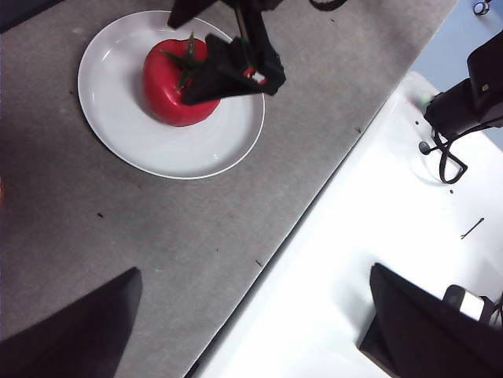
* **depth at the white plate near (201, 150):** 37 cm
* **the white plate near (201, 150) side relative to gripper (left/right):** Left
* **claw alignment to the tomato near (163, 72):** Left 9 cm; up 6 cm
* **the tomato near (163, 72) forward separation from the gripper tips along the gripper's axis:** 23 cm
